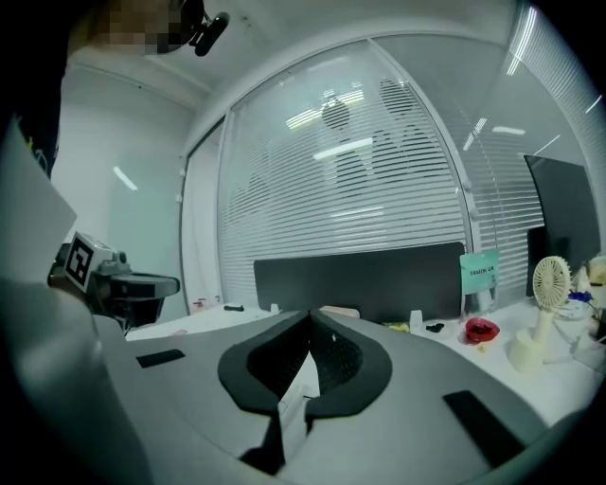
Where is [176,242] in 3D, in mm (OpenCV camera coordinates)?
(-1470, 19, 1289)

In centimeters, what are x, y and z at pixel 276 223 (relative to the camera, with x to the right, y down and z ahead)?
(-14.6, -8.6, 66.7)

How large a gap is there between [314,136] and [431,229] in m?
0.620

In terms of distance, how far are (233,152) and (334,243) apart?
964 millimetres

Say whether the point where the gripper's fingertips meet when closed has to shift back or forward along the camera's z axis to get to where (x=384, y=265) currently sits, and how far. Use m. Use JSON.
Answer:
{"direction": "forward", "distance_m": 0.290}

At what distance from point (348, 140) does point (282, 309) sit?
764mm

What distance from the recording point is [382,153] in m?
0.453

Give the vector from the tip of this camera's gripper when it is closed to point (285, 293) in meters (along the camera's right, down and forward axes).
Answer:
(-0.080, 0.160, 0.456)

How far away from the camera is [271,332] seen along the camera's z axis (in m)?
0.065

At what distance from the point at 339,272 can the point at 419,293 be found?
259 mm

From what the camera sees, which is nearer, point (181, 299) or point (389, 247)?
point (389, 247)

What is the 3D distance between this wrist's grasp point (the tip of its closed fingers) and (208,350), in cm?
7.2

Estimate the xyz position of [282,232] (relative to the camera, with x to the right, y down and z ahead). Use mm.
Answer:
(-111, -40, 649)

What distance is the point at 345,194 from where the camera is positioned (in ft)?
1.712

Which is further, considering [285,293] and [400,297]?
[285,293]

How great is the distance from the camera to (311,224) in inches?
22.97

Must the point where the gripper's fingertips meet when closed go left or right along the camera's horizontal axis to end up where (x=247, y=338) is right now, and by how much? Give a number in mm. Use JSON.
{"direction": "left", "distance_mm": 20}

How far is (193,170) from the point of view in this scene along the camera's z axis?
1331mm

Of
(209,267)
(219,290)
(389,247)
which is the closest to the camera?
(389,247)

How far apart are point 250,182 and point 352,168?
1.853ft

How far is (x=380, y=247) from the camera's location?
0.460m

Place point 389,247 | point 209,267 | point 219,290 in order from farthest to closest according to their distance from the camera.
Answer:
point 209,267 > point 219,290 > point 389,247

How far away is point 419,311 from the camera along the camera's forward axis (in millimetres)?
338

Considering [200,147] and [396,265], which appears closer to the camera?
[396,265]

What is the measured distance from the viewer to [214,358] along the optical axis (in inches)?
1.57

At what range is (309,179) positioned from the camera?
0.593m

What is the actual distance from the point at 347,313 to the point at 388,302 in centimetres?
13.1
